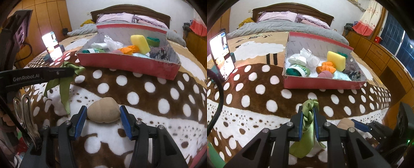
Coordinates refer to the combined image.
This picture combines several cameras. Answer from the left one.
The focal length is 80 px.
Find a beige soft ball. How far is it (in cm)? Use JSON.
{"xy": [103, 110], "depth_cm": 10.8}
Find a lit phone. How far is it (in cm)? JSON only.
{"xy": [53, 45], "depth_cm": 30.9}
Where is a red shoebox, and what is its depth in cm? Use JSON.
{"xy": [129, 64], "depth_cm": 17.2}
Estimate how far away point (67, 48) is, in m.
0.42
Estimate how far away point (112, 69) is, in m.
0.21
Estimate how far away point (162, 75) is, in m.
0.15
